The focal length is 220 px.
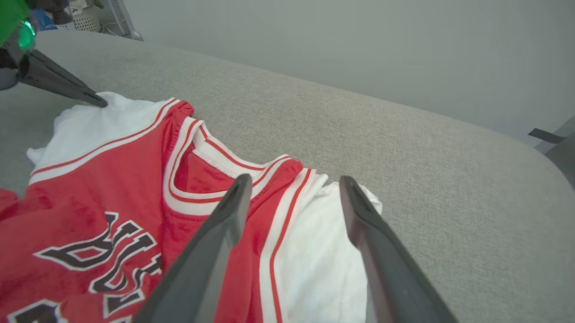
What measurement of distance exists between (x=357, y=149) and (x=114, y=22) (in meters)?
1.812

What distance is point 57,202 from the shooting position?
7.05 inches

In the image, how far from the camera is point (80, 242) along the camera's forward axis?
0.519ft

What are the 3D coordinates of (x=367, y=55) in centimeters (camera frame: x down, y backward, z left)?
(-23.2, -48.2, -18.0)

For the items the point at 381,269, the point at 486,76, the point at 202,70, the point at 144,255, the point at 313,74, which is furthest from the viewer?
the point at 313,74

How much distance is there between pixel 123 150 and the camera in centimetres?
21.5

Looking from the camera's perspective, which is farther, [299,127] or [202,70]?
[202,70]

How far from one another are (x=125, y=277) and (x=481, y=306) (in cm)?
26.8

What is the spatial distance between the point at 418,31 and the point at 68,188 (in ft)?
1.872

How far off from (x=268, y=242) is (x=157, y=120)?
188mm

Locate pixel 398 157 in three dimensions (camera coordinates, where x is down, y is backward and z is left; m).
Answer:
(-0.003, -0.257, -0.132)

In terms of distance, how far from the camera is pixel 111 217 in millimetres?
175

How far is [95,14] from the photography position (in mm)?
1191

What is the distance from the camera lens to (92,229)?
16.9 centimetres

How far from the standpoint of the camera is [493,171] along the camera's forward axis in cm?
26.3

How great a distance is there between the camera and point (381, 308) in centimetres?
6.1

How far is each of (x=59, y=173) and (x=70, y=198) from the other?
0.034 metres

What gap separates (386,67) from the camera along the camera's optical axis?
0.485m

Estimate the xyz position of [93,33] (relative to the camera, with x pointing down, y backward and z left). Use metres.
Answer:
(-0.266, -0.441, 0.403)

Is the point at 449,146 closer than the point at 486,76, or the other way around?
the point at 449,146

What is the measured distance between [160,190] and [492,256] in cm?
30.3

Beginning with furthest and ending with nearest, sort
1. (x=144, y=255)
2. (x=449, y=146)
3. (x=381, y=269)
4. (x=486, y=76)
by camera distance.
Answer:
1. (x=486, y=76)
2. (x=449, y=146)
3. (x=144, y=255)
4. (x=381, y=269)

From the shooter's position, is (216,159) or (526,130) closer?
(216,159)
